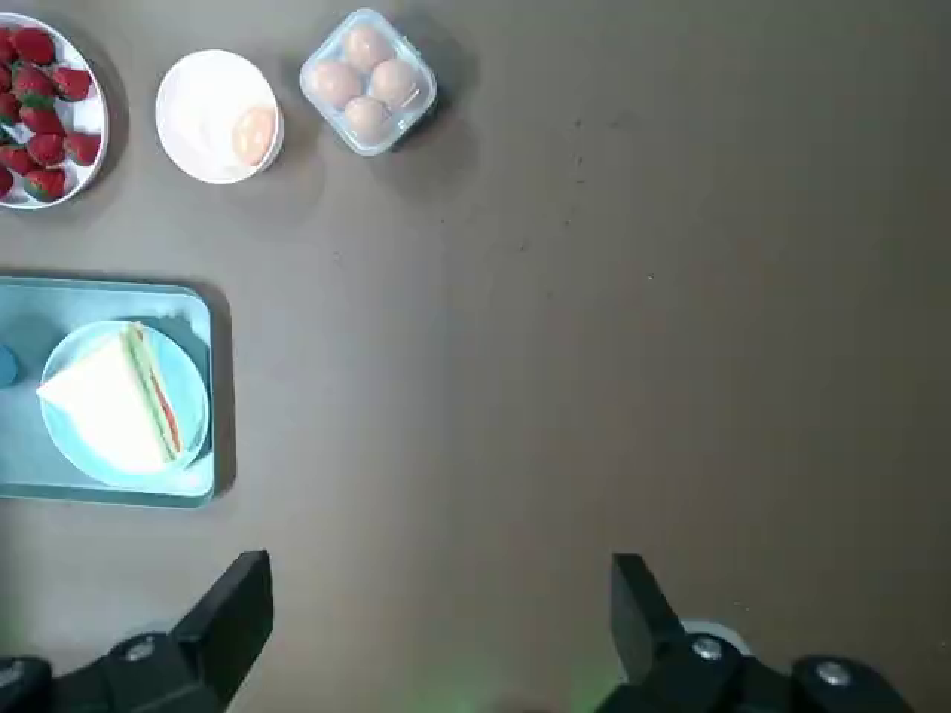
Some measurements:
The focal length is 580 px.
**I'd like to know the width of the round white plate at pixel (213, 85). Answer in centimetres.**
around 12.0cm

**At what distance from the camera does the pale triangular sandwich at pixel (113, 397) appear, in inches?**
around 22.8in

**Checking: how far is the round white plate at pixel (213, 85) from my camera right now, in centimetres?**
around 55.0cm

